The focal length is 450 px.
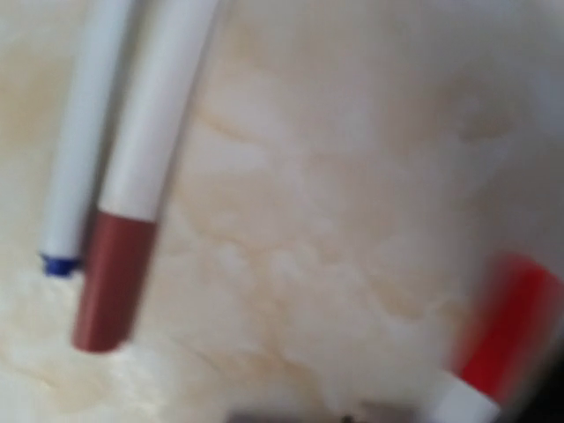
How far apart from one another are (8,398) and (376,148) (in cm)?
10.6

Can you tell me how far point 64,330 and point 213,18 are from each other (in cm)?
8.0

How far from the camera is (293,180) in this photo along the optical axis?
0.098 metres

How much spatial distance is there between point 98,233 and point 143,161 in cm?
1.7

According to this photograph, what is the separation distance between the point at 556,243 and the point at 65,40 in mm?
128

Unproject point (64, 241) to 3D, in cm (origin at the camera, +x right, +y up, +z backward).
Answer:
(-4.6, -0.6, -9.1)

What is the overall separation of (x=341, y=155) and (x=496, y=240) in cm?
4.1

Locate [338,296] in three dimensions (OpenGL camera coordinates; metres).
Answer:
(0.013, -0.018, -0.097)

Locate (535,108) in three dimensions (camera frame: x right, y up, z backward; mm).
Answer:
(63, 25, -99)

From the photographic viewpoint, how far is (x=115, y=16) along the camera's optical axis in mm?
96

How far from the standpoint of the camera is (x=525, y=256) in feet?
0.319

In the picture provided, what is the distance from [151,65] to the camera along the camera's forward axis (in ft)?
0.305

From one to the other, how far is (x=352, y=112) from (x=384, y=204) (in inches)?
0.85

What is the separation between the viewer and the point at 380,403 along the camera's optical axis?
0.313ft

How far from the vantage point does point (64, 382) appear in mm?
95

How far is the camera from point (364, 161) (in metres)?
0.098

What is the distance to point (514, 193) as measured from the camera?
98mm

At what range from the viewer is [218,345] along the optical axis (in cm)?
9.6
